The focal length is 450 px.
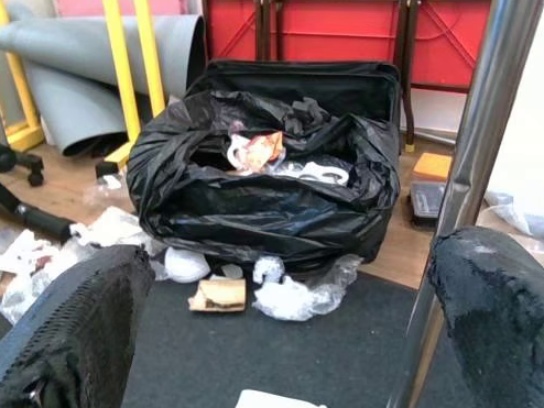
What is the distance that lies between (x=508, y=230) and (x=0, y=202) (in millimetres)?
1106

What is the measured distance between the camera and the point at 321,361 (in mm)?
682

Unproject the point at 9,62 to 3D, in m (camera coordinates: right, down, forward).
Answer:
(-0.816, -0.442, 1.331)

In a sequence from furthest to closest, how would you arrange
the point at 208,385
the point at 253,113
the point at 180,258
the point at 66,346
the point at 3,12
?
the point at 3,12 > the point at 253,113 > the point at 180,258 > the point at 208,385 > the point at 66,346

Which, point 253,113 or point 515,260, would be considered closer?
point 515,260

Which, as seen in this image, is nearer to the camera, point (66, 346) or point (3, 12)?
point (66, 346)

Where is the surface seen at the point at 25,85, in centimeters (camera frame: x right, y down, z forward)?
(-78.8, -38.1, 137.7)

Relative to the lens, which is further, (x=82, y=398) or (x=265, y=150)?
(x=265, y=150)

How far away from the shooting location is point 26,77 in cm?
133.9

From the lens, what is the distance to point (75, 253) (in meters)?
0.904

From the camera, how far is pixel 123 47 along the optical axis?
1177 mm

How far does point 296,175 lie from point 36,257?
1.801ft

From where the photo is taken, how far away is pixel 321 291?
2.500ft

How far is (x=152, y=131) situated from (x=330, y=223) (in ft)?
1.339

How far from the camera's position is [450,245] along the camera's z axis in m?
0.094

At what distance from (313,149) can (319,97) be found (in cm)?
15.2

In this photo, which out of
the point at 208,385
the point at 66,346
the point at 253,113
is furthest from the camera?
the point at 253,113

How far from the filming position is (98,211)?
1.084 m

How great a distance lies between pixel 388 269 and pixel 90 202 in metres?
0.706

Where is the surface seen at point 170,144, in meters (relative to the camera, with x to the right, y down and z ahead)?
(-0.196, -0.114, 0.848)

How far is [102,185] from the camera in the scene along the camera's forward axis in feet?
3.499

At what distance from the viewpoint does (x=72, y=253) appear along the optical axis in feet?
2.966

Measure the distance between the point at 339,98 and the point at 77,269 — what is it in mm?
976
